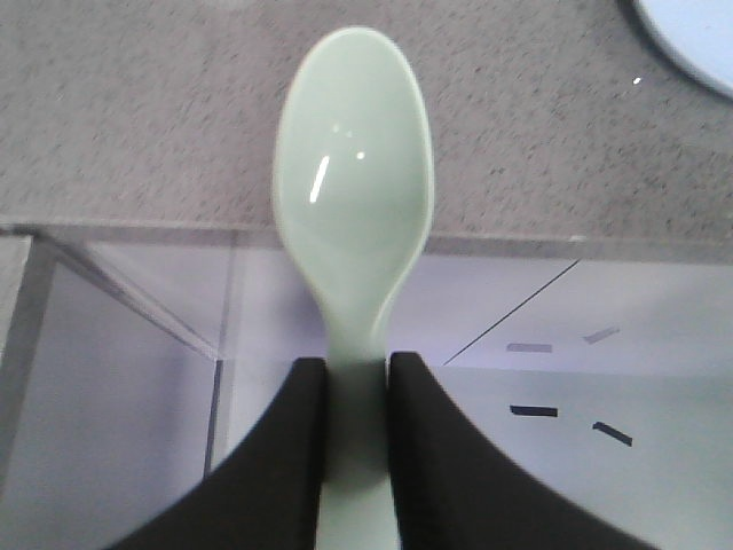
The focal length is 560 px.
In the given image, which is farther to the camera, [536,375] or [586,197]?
[536,375]

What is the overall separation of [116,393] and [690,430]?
41.86 inches

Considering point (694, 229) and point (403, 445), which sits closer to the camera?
point (403, 445)

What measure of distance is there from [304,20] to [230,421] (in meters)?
0.83

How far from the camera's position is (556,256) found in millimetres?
401

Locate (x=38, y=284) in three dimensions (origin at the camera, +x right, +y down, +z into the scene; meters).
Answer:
(-0.214, 0.024, 0.389)

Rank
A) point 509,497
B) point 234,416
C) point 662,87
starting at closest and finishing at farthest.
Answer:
point 509,497
point 662,87
point 234,416

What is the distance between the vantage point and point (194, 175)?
15.10 inches

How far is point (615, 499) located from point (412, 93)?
1.17m

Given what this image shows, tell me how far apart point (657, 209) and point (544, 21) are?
0.534ft

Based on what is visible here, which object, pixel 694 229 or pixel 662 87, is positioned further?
pixel 662 87

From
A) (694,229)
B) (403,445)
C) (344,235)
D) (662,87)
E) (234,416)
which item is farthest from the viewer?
(234,416)

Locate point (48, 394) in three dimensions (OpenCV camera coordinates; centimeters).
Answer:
(-22.7, 10.9, 42.6)

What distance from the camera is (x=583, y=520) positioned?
0.06 m

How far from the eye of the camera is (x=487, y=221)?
0.38 m

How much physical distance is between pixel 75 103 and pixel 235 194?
13.5cm

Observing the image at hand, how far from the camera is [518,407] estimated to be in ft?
3.67

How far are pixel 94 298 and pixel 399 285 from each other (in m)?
0.44

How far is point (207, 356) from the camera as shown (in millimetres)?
959

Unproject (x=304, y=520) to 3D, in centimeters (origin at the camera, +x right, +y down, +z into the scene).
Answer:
(-0.6, 3.3, 7.0)

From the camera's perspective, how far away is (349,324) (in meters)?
0.12

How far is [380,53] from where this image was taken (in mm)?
137

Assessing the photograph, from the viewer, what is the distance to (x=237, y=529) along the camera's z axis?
6.2 centimetres
